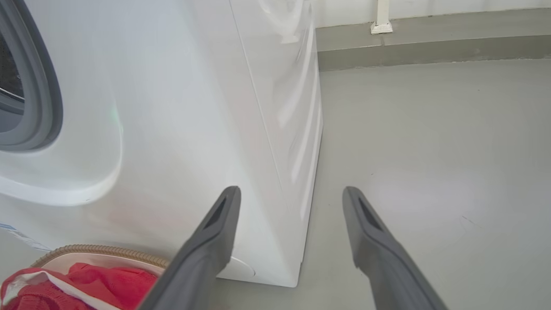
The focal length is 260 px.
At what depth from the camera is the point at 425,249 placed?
42.2 centimetres

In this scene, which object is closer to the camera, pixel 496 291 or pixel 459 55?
pixel 496 291

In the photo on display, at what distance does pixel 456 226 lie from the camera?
43.9 cm

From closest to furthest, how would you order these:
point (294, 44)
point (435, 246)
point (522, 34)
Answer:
1. point (294, 44)
2. point (435, 246)
3. point (522, 34)

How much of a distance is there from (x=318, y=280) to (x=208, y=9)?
41.6 centimetres

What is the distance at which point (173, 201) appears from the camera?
0.879 feet

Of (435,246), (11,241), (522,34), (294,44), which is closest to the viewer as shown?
(294,44)

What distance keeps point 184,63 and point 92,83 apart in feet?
0.341

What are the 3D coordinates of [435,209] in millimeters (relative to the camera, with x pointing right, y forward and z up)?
(300, 471, -102)

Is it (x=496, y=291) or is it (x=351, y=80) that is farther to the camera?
(x=351, y=80)

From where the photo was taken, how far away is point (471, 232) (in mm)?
425

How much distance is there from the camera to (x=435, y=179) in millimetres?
520

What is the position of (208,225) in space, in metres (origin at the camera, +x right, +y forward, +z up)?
(-0.022, 0.084, -0.023)

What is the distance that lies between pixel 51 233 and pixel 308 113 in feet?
1.653

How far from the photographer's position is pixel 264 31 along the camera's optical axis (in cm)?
23.9

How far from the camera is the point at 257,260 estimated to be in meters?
0.337

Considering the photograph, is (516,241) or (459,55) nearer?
(516,241)

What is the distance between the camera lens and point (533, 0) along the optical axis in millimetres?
845

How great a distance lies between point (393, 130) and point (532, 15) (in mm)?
735

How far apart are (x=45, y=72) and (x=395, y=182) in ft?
1.853

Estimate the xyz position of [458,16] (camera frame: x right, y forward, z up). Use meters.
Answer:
(0.687, 0.915, 0.520)

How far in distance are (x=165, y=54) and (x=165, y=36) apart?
1.1 cm

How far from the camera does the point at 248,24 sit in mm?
204
